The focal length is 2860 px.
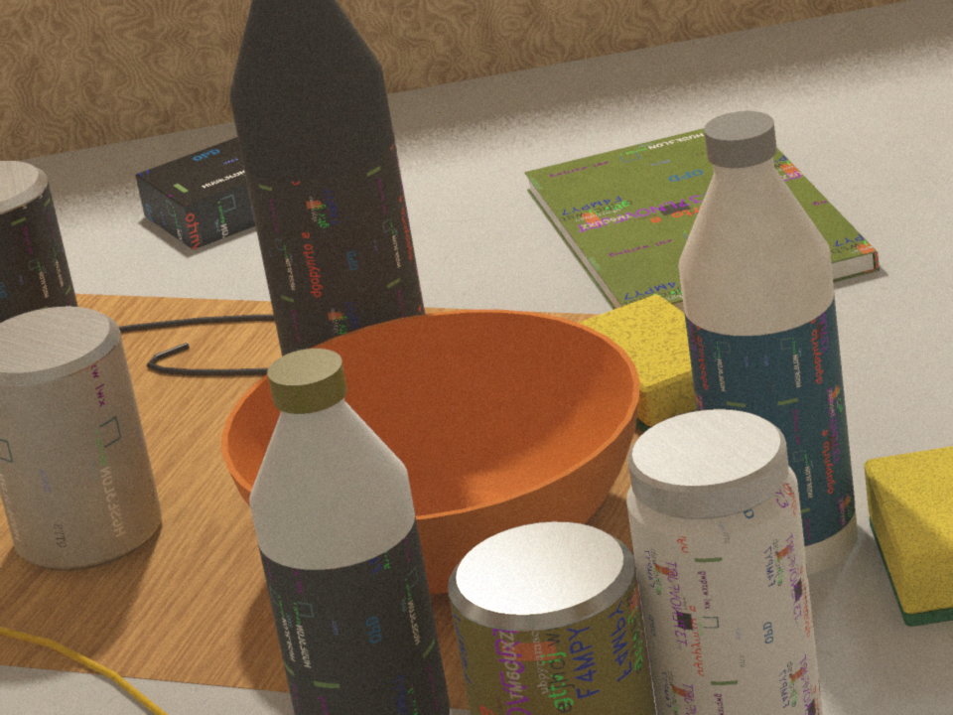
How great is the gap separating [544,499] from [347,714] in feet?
0.464

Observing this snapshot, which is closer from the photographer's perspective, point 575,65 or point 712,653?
point 712,653

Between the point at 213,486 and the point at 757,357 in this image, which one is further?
the point at 213,486

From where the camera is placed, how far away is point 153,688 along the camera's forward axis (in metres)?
1.285

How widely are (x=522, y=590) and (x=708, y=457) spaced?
0.089m

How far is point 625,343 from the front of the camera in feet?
4.744

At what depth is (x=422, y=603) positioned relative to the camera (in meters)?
1.172

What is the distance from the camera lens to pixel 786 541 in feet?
3.597

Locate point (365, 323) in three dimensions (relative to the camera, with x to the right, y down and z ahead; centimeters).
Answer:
(-5.5, -1.7, 142.0)

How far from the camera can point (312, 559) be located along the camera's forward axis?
1.139m

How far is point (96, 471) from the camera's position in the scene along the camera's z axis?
4.463ft

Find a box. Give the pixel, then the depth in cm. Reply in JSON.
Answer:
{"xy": [199, 195], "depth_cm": 168.9}

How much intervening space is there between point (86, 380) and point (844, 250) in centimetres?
43.4

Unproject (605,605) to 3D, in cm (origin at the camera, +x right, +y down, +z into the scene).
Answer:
(4.9, 9.5, 109.6)

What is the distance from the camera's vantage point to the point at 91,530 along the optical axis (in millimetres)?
1371

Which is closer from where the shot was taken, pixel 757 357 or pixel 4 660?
pixel 757 357

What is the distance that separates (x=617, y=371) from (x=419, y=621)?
22.3cm

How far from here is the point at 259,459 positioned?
135.7cm
